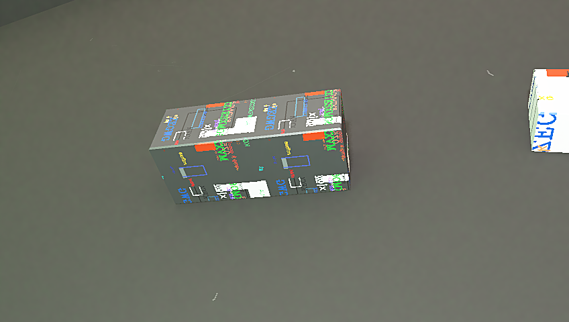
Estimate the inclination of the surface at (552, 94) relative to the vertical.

90°

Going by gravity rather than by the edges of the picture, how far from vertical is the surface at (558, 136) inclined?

0°

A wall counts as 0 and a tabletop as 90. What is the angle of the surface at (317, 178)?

0°

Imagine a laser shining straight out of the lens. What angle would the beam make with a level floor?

40°

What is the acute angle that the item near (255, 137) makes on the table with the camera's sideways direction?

4°

